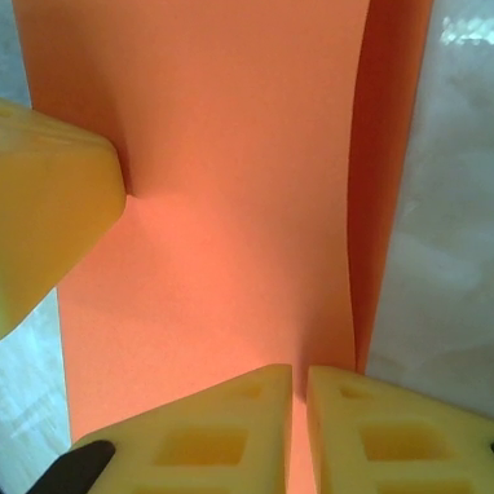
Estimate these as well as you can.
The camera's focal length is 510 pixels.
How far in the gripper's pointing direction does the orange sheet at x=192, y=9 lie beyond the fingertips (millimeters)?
Roughly 19mm.

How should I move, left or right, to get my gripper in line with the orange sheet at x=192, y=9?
That's left.

